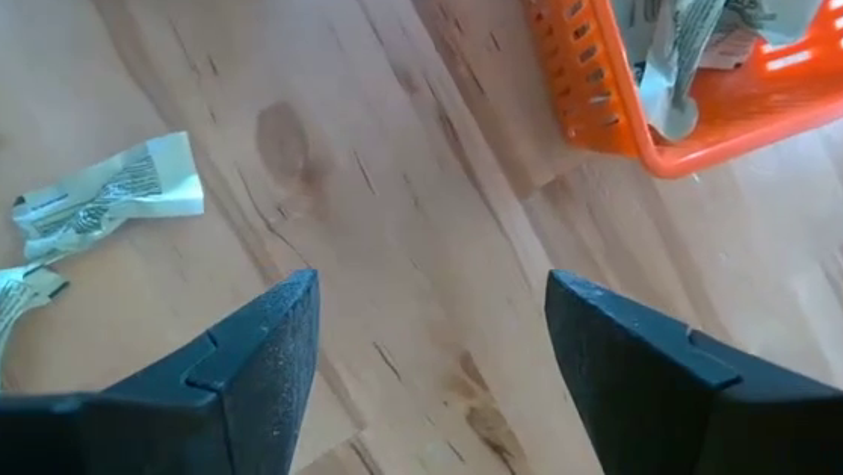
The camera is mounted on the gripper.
Question: As seen from the camera, a string stretched from the loose sachets located at (106, 195) to the gripper would run in which direction, left or right?
Answer: right

Question: Which way, right or left, is the correct direction to pan the camera to centre the loose sachets located at (106, 195)?
Answer: left

